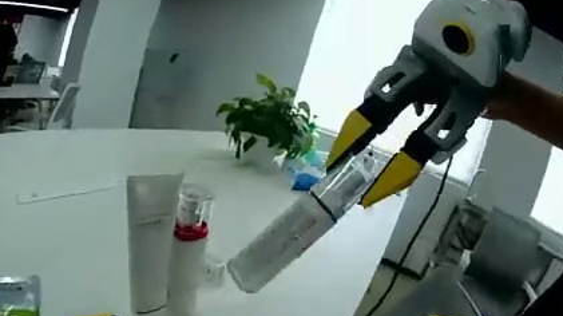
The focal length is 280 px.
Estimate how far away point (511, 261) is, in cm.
126.2
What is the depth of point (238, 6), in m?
2.80
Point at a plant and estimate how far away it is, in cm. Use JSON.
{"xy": [272, 117], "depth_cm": 104.7}
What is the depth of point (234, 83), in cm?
295.4
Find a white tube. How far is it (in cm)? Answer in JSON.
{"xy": [153, 194], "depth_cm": 23.2}
